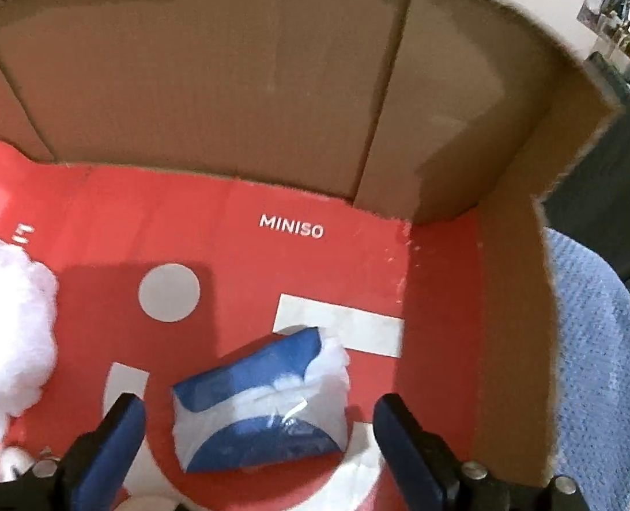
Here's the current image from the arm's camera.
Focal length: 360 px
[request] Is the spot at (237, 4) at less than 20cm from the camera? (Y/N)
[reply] Y
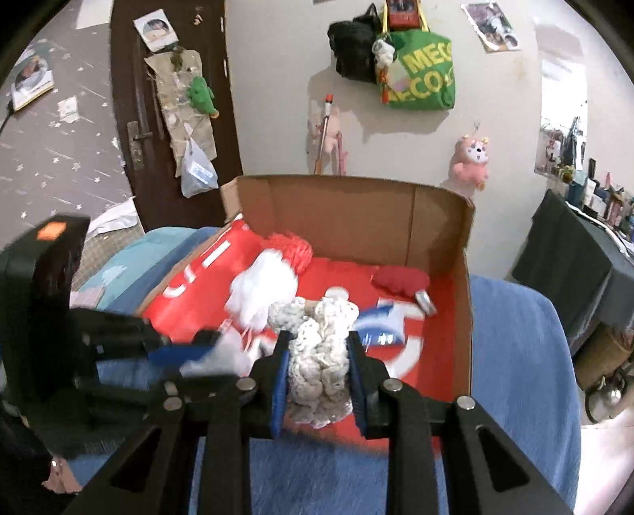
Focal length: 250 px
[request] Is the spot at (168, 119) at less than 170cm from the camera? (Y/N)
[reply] Y
